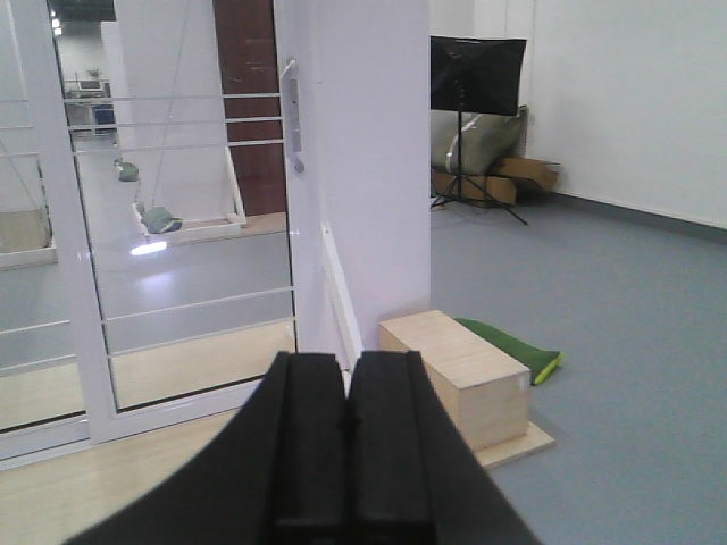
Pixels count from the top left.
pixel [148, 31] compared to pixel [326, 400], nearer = Pixel [326, 400]
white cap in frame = False
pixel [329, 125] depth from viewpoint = 1.74 m
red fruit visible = False
